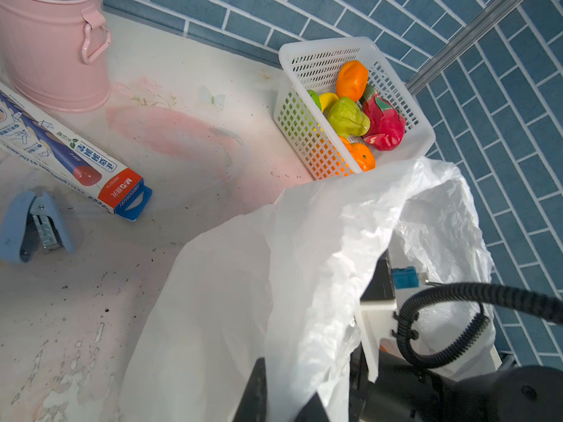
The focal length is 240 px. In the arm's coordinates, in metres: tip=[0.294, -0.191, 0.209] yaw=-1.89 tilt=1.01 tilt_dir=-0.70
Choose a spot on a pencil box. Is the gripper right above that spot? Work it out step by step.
Pencil box: pixel (47, 142)
Where the gripper would land: (279, 360)
Gap right in the image ≈ -0.165 m
Gap up in the image ≈ 0.184 m
Image right, in the arm's axes = (cos(yaw), sin(yaw)) = (cos(-1.89), sin(-1.89)) = (-0.314, -0.949)
Image up, in the arm's axes = (-sin(yaw), cos(yaw)) = (0.949, -0.314)
Move = gap right × image right + gap up × image up = -0.165 × (-0.314, -0.949) + 0.184 × (0.949, -0.314) = (0.226, 0.099) m
Target = tip + move = (0.294, -0.191) + (0.226, 0.099) = (0.520, -0.092) m
Length of the move = √(0.226² + 0.099²) = 0.247 m
Lined up (within 0.02 m)? 0.247 ≥ 0.02, so no
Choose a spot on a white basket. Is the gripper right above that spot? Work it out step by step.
White basket: pixel (314, 146)
Where the gripper would land: (279, 360)
Gap right in the image ≈ 0.149 m
Gap up in the image ≈ 0.281 m
Image right, in the arm's axes = (cos(yaw), sin(yaw)) = (cos(-1.89), sin(-1.89)) = (-0.314, -0.949)
Image up, in the arm's axes = (-sin(yaw), cos(yaw)) = (0.949, -0.314)
Move = gap right × image right + gap up × image up = 0.149 × (-0.314, -0.949) + 0.281 × (0.949, -0.314) = (0.220, -0.230) m
Target = tip + move = (0.294, -0.191) + (0.220, -0.230) = (0.514, -0.421) m
Length of the move = √(0.220² + (-0.230)²) = 0.318 m
Lined up (within 0.02 m)? 0.318 ≥ 0.02, so no
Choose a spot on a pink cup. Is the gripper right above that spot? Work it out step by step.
Pink cup: pixel (51, 54)
Where the gripper would land: (279, 360)
Gap right in the image ≈ -0.166 m
Gap up in the image ≈ 0.235 m
Image right, in the arm's axes = (cos(yaw), sin(yaw)) = (cos(-1.89), sin(-1.89)) = (-0.314, -0.949)
Image up, in the arm's axes = (-sin(yaw), cos(yaw)) = (0.949, -0.314)
Move = gap right × image right + gap up × image up = -0.166 × (-0.314, -0.949) + 0.235 × (0.949, -0.314) = (0.275, 0.084) m
Target = tip + move = (0.294, -0.191) + (0.275, 0.084) = (0.569, -0.107) m
Length of the move = √(0.275² + 0.084²) = 0.288 m
Lined up (within 0.02 m)? 0.288 ≥ 0.02, so no
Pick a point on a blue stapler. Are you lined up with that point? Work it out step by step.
Blue stapler: pixel (32, 226)
Where the gripper would land: (279, 360)
Gap right in the image ≈ -0.151 m
Gap up in the image ≈ 0.101 m
Image right, in the arm's axes = (cos(yaw), sin(yaw)) = (cos(-1.89), sin(-1.89)) = (-0.314, -0.949)
Image up, in the arm's axes = (-sin(yaw), cos(yaw)) = (0.949, -0.314)
Move = gap right × image right + gap up × image up = -0.151 × (-0.314, -0.949) + 0.101 × (0.949, -0.314) = (0.143, 0.112) m
Target = tip + move = (0.294, -0.191) + (0.143, 0.112) = (0.437, -0.079) m
Length of the move = √(0.143² + 0.112²) = 0.182 m
Lined up (within 0.02 m)? 0.182 ≥ 0.02, so no
